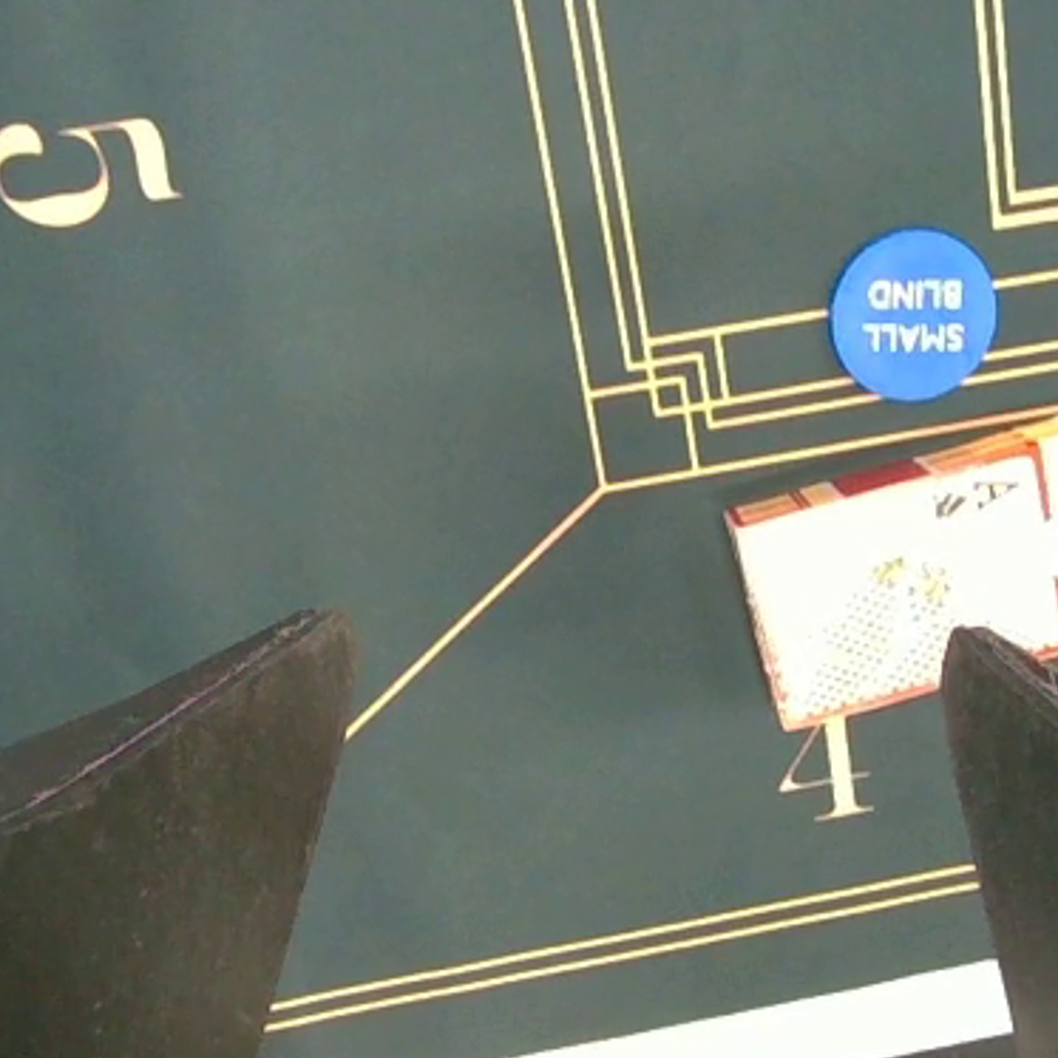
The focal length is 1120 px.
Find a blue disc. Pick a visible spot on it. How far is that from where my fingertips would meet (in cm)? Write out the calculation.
Where the fingertips would meet: at (643, 646), depth ≈ 14.9 cm
Blue disc: at (917, 293), depth ≈ 31.7 cm
Forward = object depth - fingertip depth = 31.7 - 14.9 = 16.8 cm
Right of the fingertips ≈ 7.2 cm
Down from the fingertips ≈ -8.1 cm
Total distance = √(forward² + right² + down²) = √(16.8² + 7.2² + (-8.1)²) = 20.0 cm
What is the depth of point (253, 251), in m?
0.299
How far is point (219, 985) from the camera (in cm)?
11.1
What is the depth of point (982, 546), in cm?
32.1
